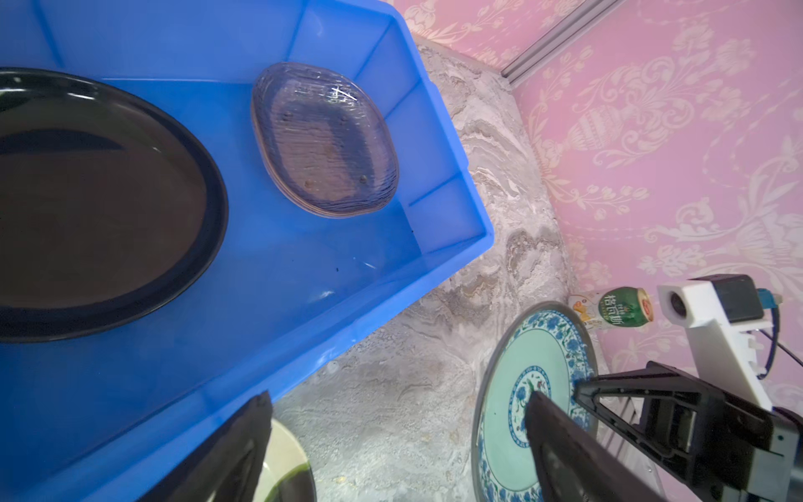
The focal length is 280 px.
Seen from the wrist camera, is moving the teal-patterned plate at [542, 358] toward the black plate at [115, 204] a move to the right or to the left?
Left

Compared with the teal-patterned plate at [542, 358], is the blue bin at [115, 400] further right or left in the photo?
Left

Will moving the gripper forward by 40 millimetres overshoot the teal-patterned plate at [542, 358] at the fingertips?
No

